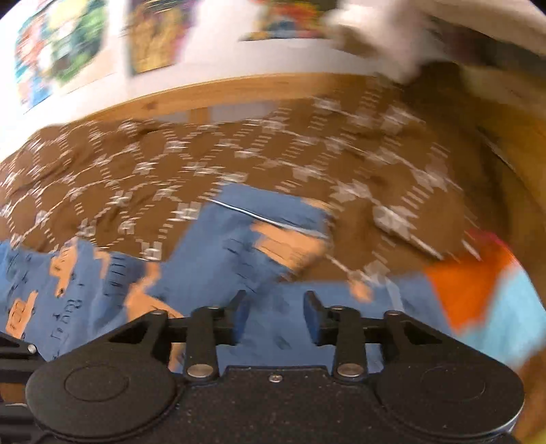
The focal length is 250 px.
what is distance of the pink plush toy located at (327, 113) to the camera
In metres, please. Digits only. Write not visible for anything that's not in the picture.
not visible

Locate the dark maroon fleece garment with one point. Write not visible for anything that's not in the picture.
not visible

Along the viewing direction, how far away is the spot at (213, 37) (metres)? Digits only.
0.420

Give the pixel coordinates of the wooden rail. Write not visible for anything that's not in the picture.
(239, 89)

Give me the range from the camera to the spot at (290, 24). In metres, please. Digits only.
0.405

